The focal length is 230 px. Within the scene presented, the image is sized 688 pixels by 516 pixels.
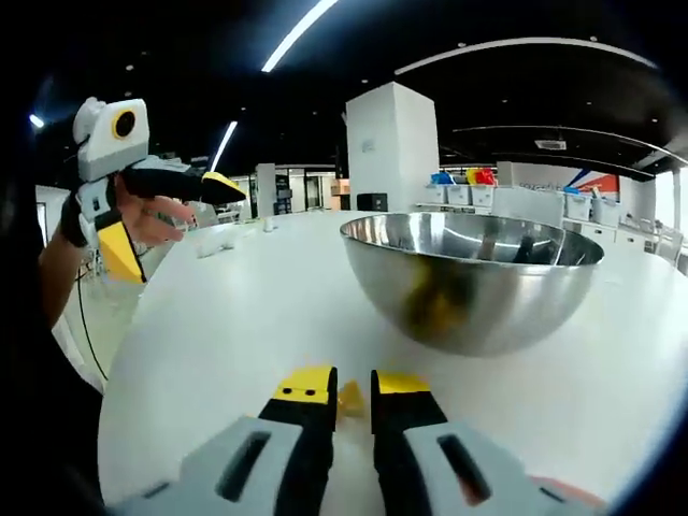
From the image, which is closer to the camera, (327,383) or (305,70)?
(327,383)

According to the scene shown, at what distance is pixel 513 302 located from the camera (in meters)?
0.068

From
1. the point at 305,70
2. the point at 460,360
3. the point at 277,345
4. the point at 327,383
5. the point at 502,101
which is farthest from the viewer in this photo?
the point at 502,101

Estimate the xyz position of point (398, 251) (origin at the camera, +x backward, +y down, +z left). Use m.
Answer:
(-0.085, -0.003, -0.017)

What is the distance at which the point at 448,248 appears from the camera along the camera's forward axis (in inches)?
8.54

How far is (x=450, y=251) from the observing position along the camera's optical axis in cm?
21.5

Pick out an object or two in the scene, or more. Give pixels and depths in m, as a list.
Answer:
- table [215,323]: 0.196 m
- white pillar [396,149]: 2.639 m
- small yellow QQ candy [350,401]: 0.114 m
- bowl [473,280]: 0.070 m

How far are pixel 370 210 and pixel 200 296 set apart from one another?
2.676 m

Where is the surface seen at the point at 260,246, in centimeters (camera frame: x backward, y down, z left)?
(-55.4, -3.3, 24.4)

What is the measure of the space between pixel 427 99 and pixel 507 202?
2.863m

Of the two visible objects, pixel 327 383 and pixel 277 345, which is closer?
pixel 327 383

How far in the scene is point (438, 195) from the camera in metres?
2.462

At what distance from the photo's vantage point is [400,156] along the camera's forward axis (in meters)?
2.630

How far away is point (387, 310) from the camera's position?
0.114 m

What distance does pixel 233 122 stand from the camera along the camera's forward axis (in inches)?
131.71

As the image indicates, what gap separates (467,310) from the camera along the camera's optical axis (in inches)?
3.05

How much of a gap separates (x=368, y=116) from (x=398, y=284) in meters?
3.443

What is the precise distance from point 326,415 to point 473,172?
8.293 feet
